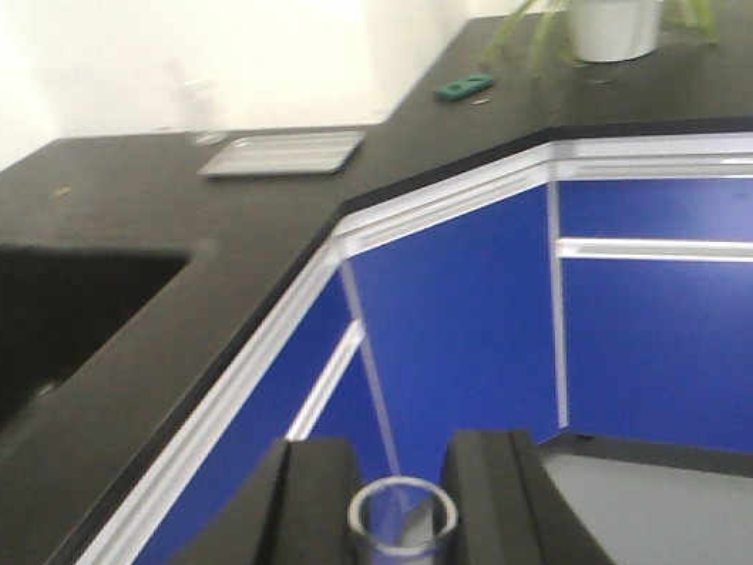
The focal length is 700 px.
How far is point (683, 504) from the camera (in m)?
1.400
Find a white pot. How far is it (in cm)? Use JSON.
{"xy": [609, 29], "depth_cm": 121.6}
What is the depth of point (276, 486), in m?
0.102
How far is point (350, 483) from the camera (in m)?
0.107
